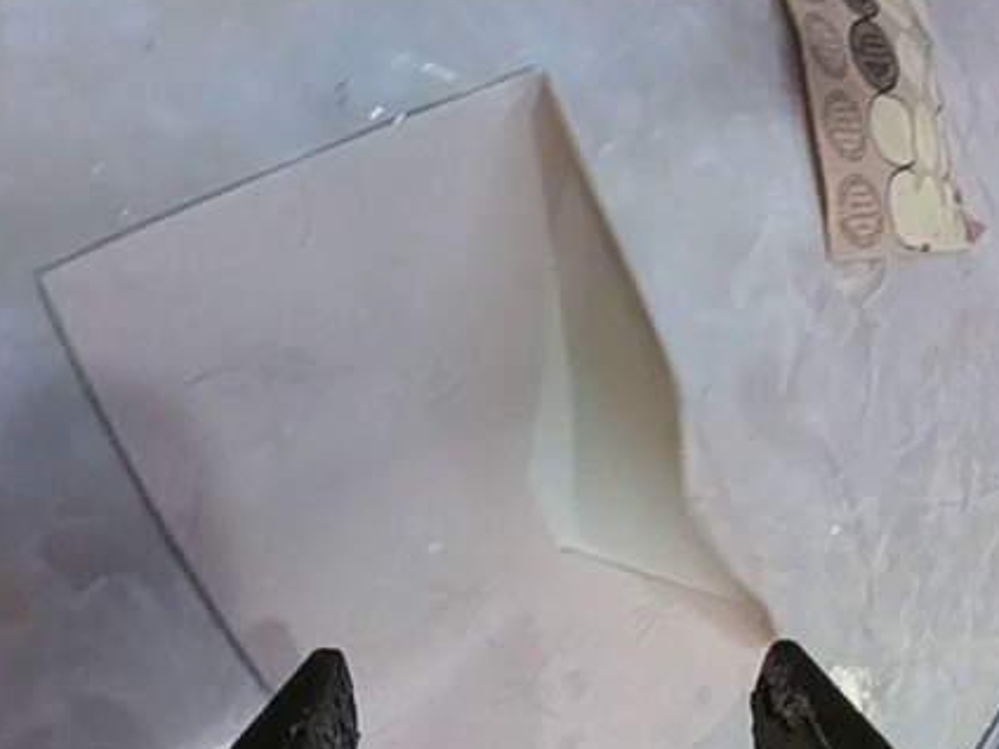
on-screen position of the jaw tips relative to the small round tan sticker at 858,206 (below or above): below
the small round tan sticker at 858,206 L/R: right
